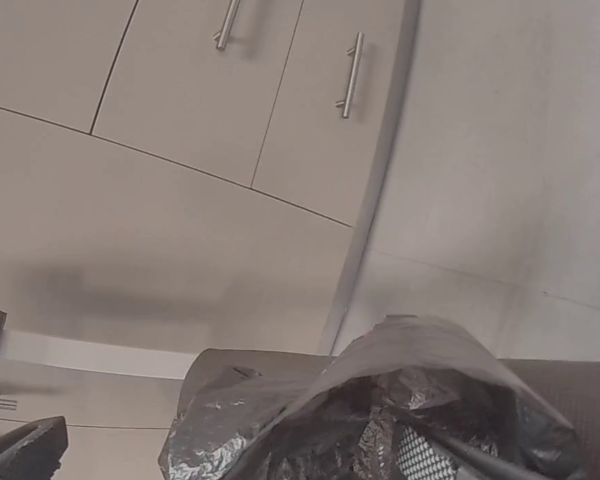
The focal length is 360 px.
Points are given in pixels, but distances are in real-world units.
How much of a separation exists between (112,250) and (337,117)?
1.323 ft

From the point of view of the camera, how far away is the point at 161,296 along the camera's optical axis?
0.431 metres

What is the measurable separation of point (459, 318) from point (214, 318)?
39.3cm

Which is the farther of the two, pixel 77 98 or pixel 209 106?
pixel 209 106

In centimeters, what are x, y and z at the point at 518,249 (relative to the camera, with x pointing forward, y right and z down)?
(51.9, 33.8, 1.3)

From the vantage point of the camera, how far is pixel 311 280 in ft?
1.944

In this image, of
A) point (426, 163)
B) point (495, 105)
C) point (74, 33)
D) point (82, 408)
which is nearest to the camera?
point (74, 33)

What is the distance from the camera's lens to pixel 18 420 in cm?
32.6

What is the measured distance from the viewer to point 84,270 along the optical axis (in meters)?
0.363

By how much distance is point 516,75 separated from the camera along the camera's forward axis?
56.2 centimetres

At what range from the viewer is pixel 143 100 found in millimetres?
377

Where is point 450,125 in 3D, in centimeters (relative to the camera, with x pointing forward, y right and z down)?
(65.4, 29.0, -21.5)

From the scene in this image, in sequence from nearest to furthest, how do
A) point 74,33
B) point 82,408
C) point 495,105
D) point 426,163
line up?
point 74,33, point 82,408, point 495,105, point 426,163

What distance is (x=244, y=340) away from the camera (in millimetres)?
529

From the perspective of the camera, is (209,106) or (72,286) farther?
(209,106)

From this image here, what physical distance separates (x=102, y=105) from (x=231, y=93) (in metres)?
0.170

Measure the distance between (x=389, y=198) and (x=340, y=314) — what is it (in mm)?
259

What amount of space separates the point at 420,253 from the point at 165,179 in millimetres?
465

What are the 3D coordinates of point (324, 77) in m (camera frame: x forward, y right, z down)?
(0.542, 0.045, -0.257)

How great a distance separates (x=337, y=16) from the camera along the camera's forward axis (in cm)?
54.2

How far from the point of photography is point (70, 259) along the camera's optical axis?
35.1 cm

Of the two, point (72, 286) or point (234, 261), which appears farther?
point (234, 261)

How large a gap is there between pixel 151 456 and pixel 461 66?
0.886m
